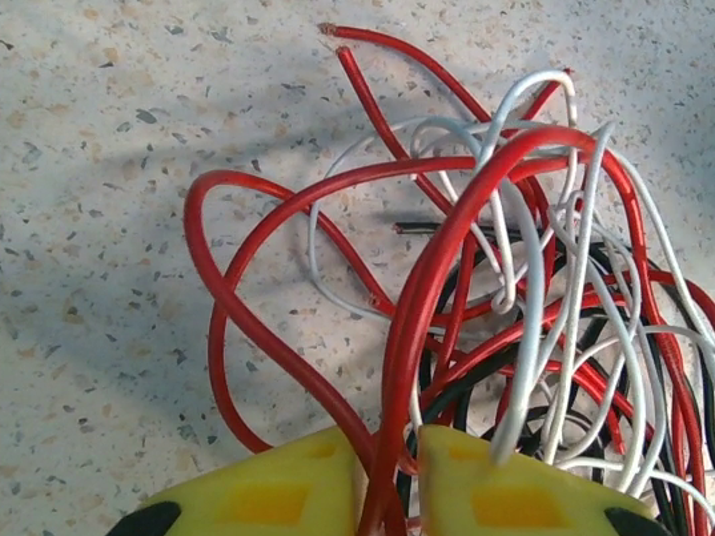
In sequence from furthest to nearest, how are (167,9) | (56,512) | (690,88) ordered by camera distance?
(690,88) > (167,9) > (56,512)

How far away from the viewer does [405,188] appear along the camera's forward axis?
152 mm

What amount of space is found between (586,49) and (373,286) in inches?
4.93

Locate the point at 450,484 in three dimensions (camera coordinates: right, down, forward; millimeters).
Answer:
(12, 29, 68)

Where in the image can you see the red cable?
(491, 164)

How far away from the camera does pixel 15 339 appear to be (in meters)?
0.117

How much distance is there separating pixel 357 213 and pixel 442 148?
3.5 centimetres

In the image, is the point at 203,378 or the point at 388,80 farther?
the point at 388,80

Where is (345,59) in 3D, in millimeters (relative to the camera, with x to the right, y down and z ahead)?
(-3, -61, 152)

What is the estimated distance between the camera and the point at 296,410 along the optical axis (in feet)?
0.434

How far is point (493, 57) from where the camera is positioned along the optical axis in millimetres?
171

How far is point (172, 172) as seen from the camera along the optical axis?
0.436 ft

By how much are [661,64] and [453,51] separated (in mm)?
95

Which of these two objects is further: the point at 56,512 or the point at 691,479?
the point at 691,479

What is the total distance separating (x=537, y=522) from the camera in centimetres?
6.7

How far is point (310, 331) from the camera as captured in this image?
137 mm

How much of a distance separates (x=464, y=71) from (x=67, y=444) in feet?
0.495

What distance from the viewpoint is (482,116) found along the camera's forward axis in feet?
0.527
